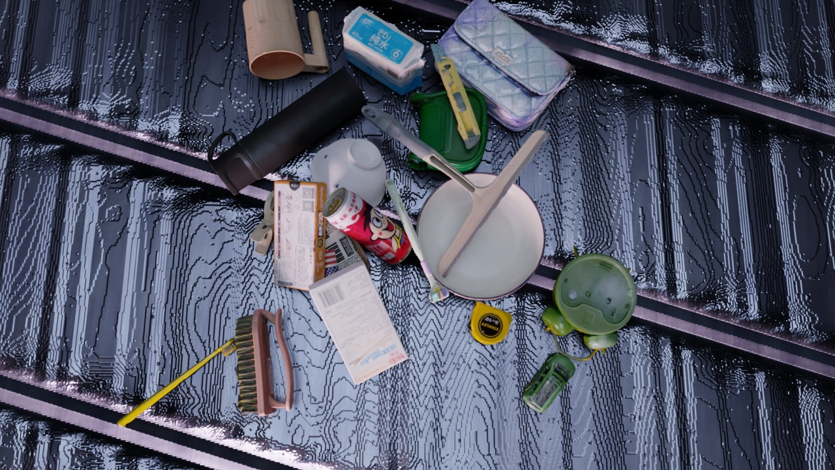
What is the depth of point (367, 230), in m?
0.82
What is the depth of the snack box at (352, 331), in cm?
83.8
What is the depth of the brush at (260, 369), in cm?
83.4
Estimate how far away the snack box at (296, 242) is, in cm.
84.8
